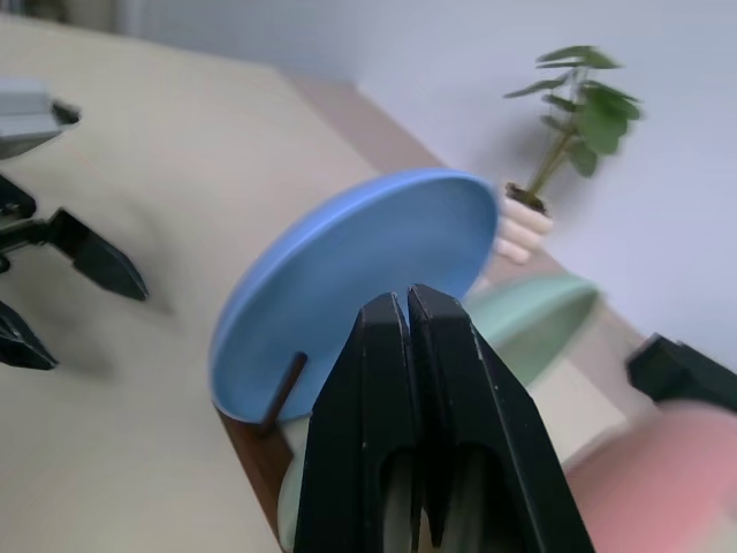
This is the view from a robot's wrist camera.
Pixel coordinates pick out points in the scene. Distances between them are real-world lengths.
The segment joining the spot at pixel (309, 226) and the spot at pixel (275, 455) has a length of 171 mm.
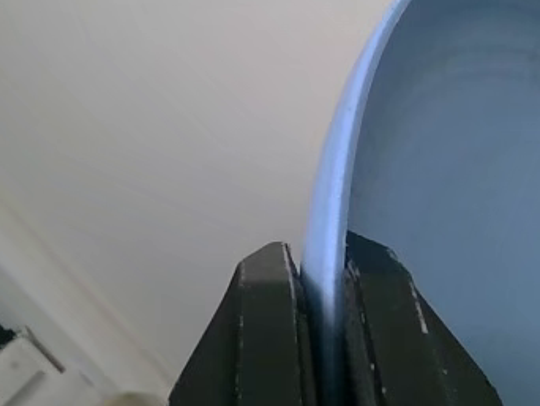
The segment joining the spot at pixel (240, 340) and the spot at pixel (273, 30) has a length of 773 mm.
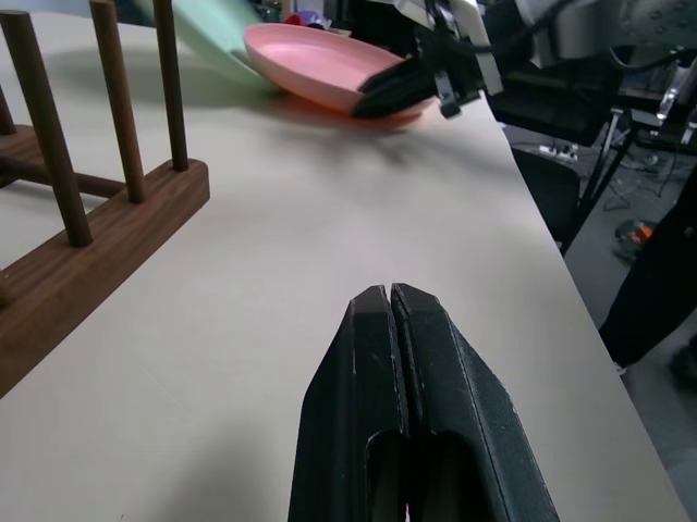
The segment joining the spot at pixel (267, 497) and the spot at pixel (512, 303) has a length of 140 mm.
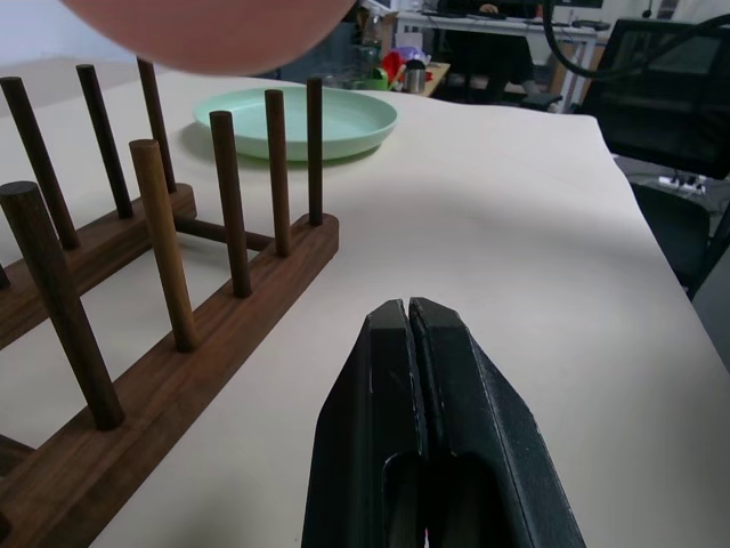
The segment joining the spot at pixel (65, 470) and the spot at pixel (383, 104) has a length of 422 mm.
